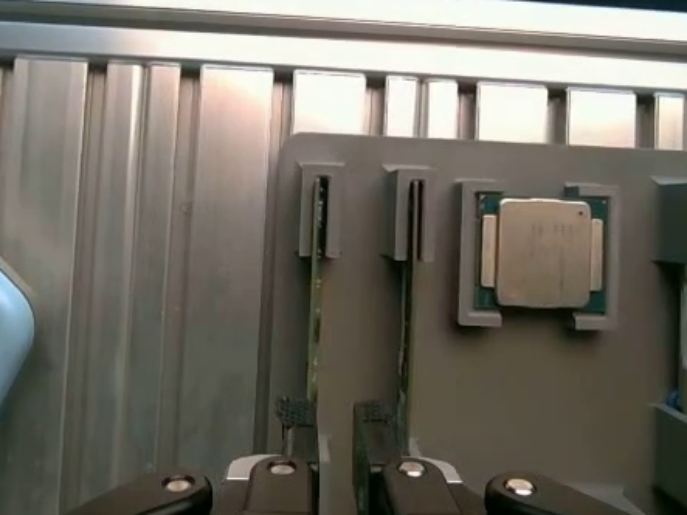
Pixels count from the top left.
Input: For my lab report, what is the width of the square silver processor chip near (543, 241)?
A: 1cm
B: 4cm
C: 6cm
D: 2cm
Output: B
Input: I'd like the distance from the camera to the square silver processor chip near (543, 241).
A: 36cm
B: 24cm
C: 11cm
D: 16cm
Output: B
